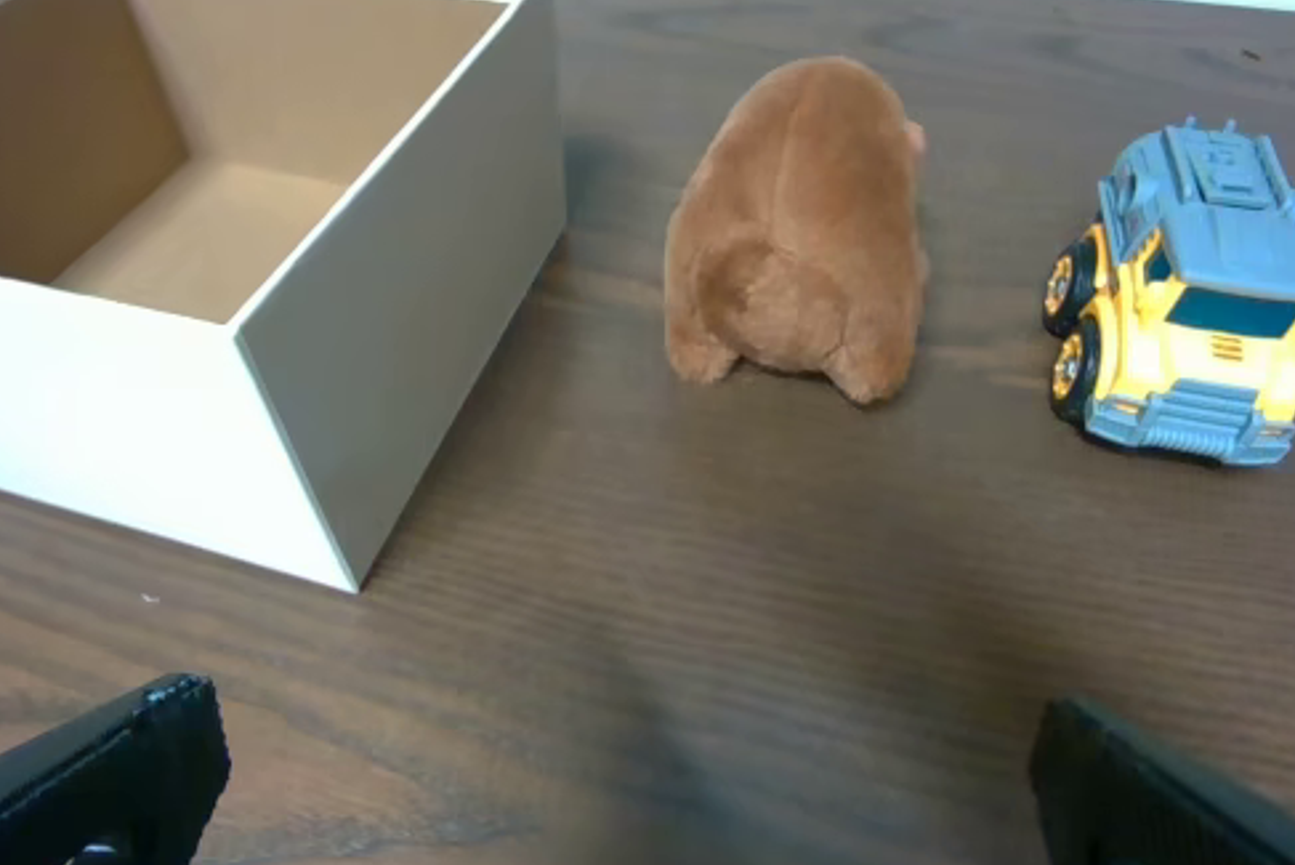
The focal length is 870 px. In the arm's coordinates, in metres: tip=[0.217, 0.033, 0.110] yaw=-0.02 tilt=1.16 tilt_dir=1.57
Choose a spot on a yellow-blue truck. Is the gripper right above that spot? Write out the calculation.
Yellow-blue truck: at (1192, 323)
Where the gripper would land: below the picture
Error right in the picture ≈ 0.159 m
Error up in the picture ≈ 0.152 m
Picture right, in the arm's axes = (cos(yaw), sin(yaw)) = (cos(-0.02), sin(-0.02)) = (1.000, -0.020)
Picture up, in the arm's axes = (-sin(yaw), cos(yaw)) = (0.020, 1.000)
Move = error right × picture right + error up × picture up = 0.159 × (1.000, -0.020) + 0.152 × (0.020, 1.000) = (0.162, 0.149) m
Target = tip + move = (0.217, 0.033) + (0.162, 0.149) = (0.379, 0.182) m
Length of the move = √(0.162² + 0.149²) = 0.220 m
Lined up (within 0.02 m)? 0.220 ≥ 0.02, so no
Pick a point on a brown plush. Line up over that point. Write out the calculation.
Brown plush: at (801, 227)
Where the gripper would land: below the picture
Error right in the picture ≈ 0.049 m
Error up in the picture ≈ 0.174 m
Picture right, in the arm's axes = (cos(yaw), sin(yaw)) = (cos(-0.02), sin(-0.02)) = (1.000, -0.020)
Picture up, in the arm's axes = (-sin(yaw), cos(yaw)) = (0.020, 1.000)
Move = error right × picture right + error up × picture up = 0.049 × (1.000, -0.020) + 0.174 × (0.020, 1.000) = (0.052, 0.173) m
Target = tip + move = (0.217, 0.033) + (0.052, 0.173) = (0.269, 0.206) m
Length of the move = √(0.052² + 0.173²) = 0.181 m
Already lined up (within 0.02 m)? 0.181 ≥ 0.02, so no
